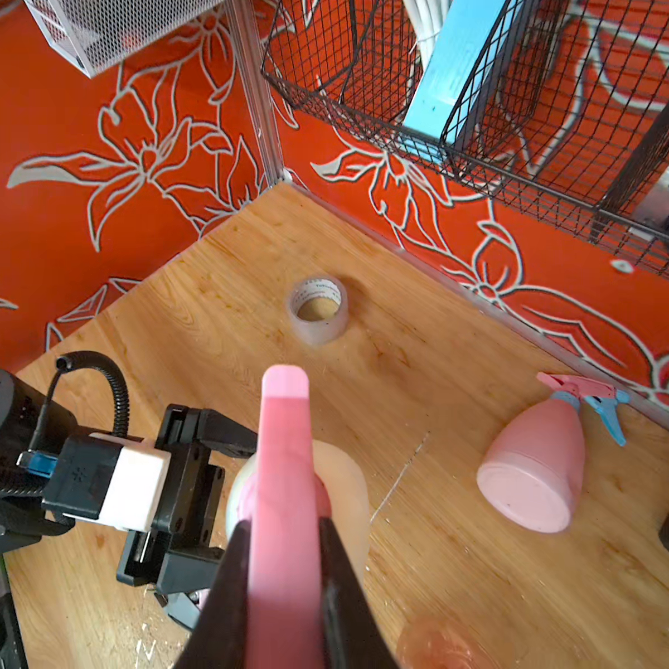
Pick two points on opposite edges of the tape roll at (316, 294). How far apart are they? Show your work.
Real span: about 10.2 cm
Edge pixels: (310, 277), (327, 342)
Apparent span = sqrt((327 - 310)^2 + (342 - 277)^2) = 67 px
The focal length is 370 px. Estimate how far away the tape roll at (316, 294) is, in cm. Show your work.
Depth = focal length * real span / apparent span = 370 * 10.2 / 67 = 56.3 cm
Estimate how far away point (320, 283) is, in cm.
58.8
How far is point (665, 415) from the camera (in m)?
0.45
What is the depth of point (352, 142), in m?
0.61
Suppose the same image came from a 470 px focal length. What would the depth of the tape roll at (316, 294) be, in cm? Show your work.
Depth = focal length * real span / apparent span = 470 * 10.2 / 67 = 71.6 cm
